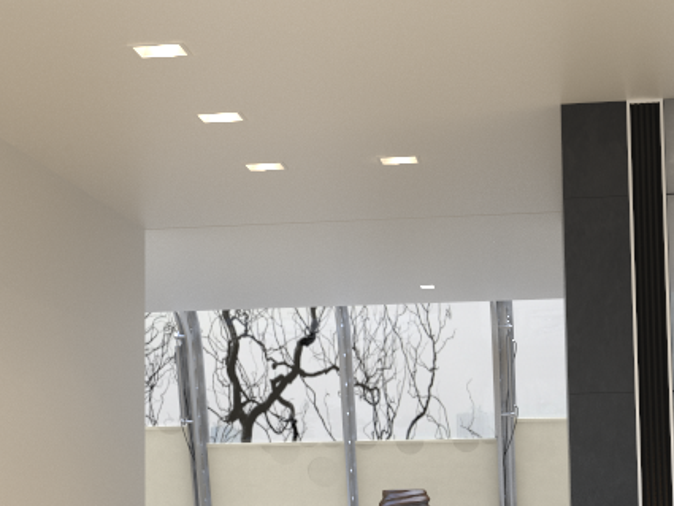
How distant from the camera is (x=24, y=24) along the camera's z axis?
531cm

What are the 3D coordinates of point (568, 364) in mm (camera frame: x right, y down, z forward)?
(1027, 492, 6201)

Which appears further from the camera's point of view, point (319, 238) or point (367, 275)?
point (367, 275)

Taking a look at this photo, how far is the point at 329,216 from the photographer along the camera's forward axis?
8833 millimetres

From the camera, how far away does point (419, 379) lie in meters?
14.0

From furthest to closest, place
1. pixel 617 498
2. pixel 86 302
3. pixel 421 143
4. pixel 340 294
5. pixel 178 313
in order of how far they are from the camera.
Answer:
pixel 178 313 → pixel 340 294 → pixel 86 302 → pixel 421 143 → pixel 617 498

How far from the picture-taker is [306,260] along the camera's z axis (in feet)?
34.2

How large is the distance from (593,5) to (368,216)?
12.5 feet

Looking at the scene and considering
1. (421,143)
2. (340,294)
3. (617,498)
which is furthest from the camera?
(340,294)

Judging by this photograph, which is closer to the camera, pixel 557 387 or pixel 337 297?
pixel 337 297

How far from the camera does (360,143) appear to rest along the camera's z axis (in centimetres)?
707

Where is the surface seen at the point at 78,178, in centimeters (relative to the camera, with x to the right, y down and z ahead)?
(-141, -40, 775)

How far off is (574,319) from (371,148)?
5.00ft

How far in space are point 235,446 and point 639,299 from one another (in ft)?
28.3

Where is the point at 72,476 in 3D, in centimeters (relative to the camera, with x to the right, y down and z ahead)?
(-144, 122, 760)

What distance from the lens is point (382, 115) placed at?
21.5 feet

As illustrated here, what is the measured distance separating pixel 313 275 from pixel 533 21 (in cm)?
593

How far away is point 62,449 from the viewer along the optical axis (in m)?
7.48

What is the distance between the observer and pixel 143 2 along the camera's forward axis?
509 centimetres

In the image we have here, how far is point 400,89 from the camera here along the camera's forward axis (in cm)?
617

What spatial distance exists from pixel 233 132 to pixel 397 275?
176 inches

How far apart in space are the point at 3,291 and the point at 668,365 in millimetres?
3150

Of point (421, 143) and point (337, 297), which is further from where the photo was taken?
point (337, 297)
